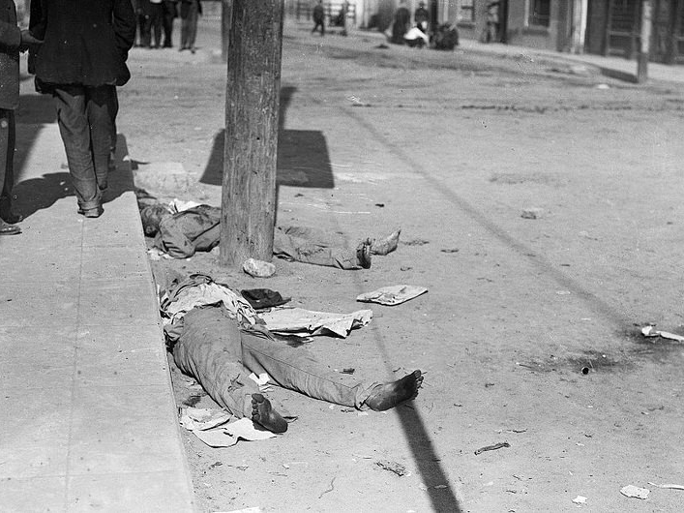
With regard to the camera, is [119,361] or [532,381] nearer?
[119,361]

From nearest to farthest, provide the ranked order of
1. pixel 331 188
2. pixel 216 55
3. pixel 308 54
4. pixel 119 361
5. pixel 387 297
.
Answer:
pixel 119 361 < pixel 387 297 < pixel 331 188 < pixel 216 55 < pixel 308 54

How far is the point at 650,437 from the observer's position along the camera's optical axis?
4270 millimetres

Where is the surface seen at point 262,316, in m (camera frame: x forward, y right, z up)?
(5.51, -0.40, -0.30)

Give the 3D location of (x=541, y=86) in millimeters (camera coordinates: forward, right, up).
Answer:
(19428, 3565, 3037)

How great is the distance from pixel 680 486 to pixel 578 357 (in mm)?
1432

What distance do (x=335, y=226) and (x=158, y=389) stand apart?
423cm

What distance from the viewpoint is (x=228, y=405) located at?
13.9 ft

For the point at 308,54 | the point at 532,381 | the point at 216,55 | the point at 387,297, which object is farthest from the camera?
the point at 308,54

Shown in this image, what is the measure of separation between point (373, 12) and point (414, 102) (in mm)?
28601

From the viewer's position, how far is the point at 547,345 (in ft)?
17.7

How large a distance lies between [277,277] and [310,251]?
1.27 feet

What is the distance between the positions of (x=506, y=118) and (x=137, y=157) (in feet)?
19.1

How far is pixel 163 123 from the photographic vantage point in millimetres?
13002

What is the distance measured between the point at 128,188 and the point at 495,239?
2.61m

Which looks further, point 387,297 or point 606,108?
point 606,108

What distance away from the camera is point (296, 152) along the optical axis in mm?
11246

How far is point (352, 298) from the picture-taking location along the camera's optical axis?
6145mm

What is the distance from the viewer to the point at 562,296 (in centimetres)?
624

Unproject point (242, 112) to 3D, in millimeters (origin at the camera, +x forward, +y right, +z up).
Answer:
(6576, -605, 872)

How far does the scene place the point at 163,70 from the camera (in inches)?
808

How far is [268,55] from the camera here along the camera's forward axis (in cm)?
652

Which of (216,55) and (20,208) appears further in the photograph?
(216,55)
